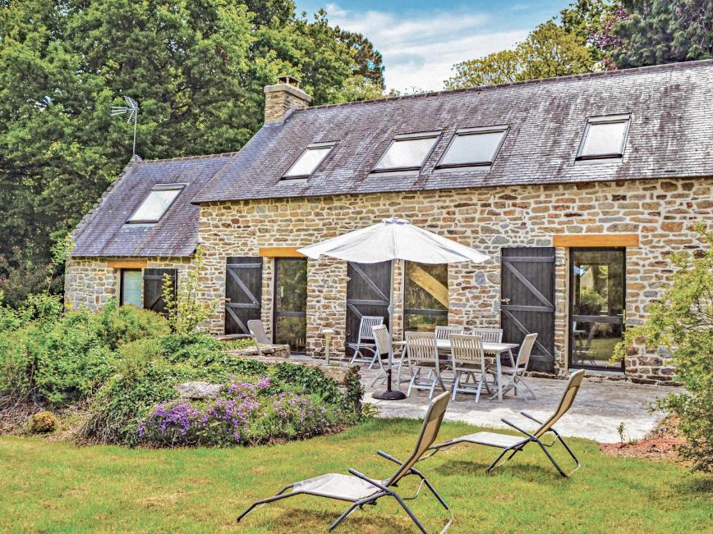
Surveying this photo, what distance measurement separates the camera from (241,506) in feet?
15.6

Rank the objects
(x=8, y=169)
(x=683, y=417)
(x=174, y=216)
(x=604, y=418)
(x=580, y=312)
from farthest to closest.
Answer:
(x=8, y=169), (x=174, y=216), (x=580, y=312), (x=604, y=418), (x=683, y=417)

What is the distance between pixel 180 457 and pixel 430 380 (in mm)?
4866

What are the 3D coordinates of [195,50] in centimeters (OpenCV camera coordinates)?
(-518, -700, 2071)

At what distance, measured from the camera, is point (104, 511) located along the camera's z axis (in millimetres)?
4612

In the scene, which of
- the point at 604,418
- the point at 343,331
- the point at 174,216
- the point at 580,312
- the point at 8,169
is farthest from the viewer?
the point at 8,169

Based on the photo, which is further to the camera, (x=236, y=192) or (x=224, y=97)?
(x=224, y=97)

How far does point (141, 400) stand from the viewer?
6969mm

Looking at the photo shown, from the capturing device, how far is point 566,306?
11167 millimetres

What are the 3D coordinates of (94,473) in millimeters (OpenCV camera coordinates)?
(-2244, 1776, 5496)

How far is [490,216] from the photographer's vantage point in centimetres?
1175

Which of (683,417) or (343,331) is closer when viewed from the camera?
(683,417)

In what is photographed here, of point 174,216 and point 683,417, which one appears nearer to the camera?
point 683,417

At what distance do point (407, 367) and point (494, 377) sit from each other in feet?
8.45

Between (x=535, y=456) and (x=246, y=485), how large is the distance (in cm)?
278

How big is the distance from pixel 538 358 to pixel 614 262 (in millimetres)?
2104

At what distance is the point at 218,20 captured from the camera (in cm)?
2154

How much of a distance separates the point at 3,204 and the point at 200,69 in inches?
286

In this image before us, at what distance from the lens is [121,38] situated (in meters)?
20.2

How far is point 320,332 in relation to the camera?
1336 centimetres

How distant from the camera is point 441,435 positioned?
22.1ft

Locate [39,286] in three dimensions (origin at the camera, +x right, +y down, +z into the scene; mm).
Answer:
(-7450, 465, 15071)

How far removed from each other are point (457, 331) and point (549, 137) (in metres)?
4.16
